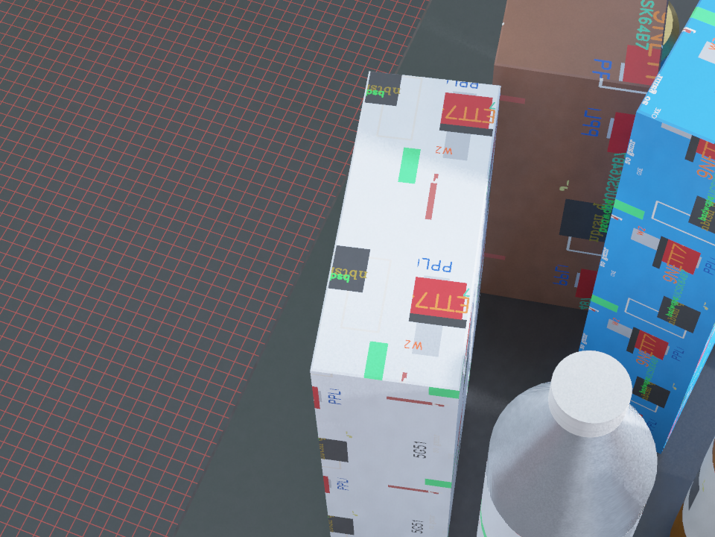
(1) How far away from the viewer does the box seen at 564,139 sit?
(A) 138 centimetres
(B) 66 centimetres
Solution: (B)
(2) is the bottle seen at 570,456 more distant from the lens than the surface at 322,280
(A) No
(B) Yes
Solution: (A)
(3) Depth comparison between the surface at 339,524 and the surface at 388,30: which is farther?
(A) the surface at 339,524
(B) the surface at 388,30
Solution: (B)
(4) Give the depth of the surface at 103,429 relative to the camera.
(A) 110 centimetres
(B) 164 centimetres
(C) 243 centimetres
Solution: (B)
(5) Distance from camera: which is greater, the surface at 410,145 or the surface at 5,465?
(A) the surface at 410,145
(B) the surface at 5,465
Solution: (B)
(6) Distance from the box seen at 564,139 to the bottle seen at 570,456?
(A) 30 centimetres
(B) 17 centimetres
Solution: (B)
